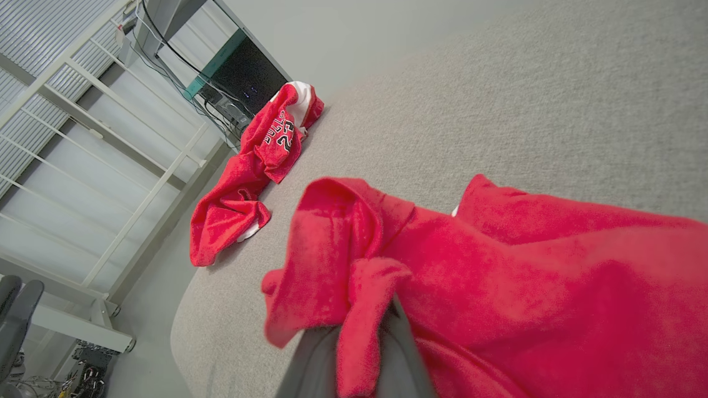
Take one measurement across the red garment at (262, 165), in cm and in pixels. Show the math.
Physical size ≈ 28.4 cm
Opposite edges: (198, 266), (313, 88)
Apparent size = sqrt((313 - 198)^2 + (266 - 88)^2) = 212 px
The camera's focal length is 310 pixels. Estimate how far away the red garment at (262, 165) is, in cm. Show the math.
Distance = focal length * physical size / apparent size = 310 * 28.4 / 212 = 41.5 cm
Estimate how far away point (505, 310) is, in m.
0.098
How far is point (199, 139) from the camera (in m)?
2.456
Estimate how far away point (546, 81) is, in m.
0.202
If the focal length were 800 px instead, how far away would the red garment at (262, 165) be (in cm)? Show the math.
Distance = focal length * physical size / apparent size = 800 * 28.4 / 212 = 107.2 cm
